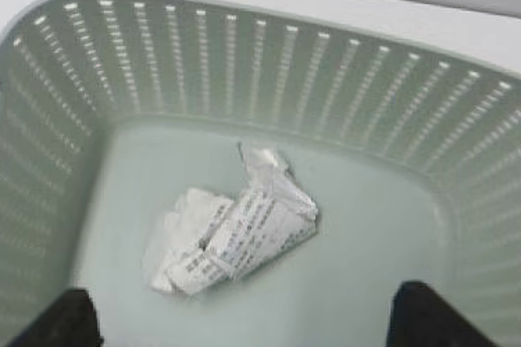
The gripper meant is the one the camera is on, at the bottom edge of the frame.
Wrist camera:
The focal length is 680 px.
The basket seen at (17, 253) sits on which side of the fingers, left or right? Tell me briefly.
Left, no doubt.
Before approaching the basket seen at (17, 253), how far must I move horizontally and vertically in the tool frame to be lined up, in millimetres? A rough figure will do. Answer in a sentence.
It's 84 mm to the left and 51 mm down.
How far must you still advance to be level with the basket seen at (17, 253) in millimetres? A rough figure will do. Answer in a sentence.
It's 127 mm.
